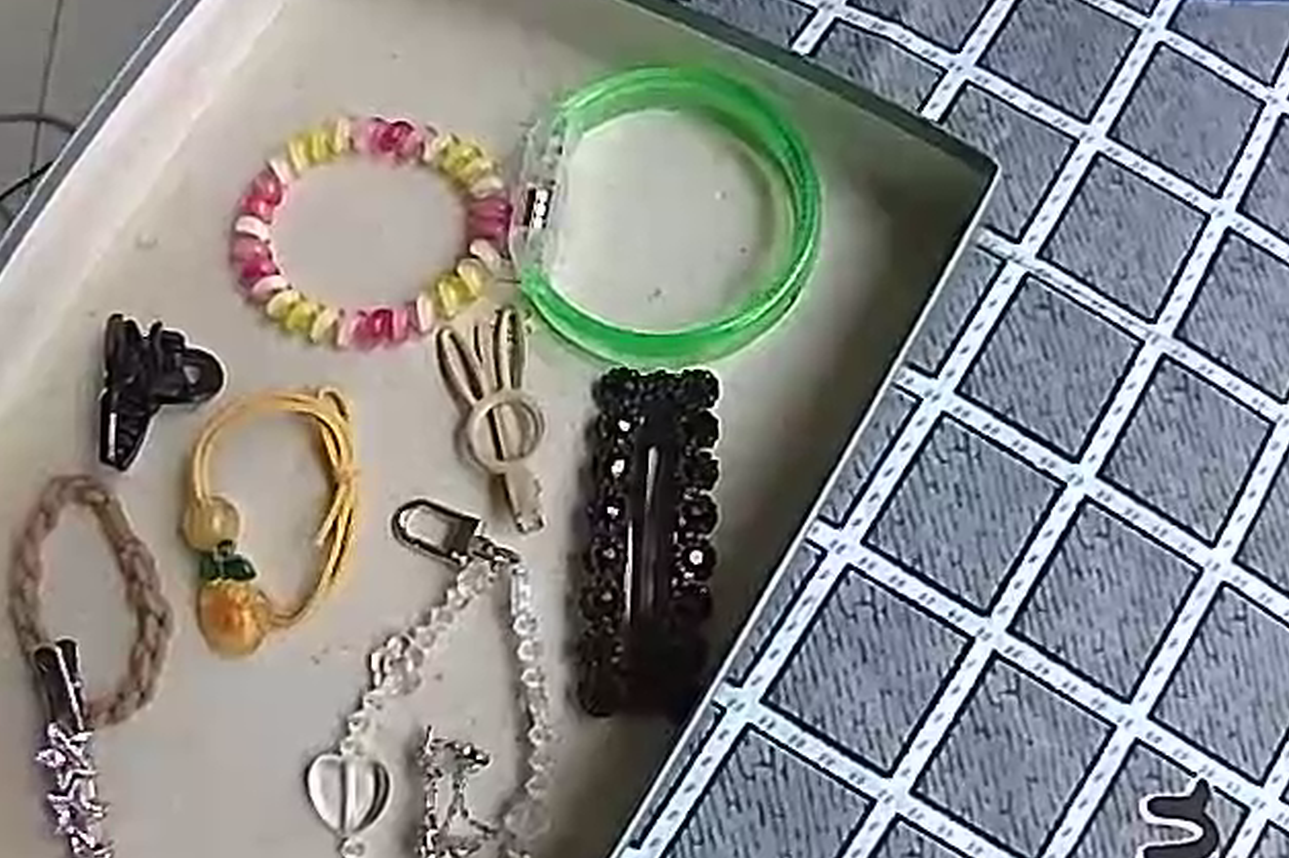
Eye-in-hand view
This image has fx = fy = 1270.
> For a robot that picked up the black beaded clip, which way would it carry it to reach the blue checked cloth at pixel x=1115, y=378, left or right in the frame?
right
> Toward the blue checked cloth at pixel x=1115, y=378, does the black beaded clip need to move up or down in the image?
up
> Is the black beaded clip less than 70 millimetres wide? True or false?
true
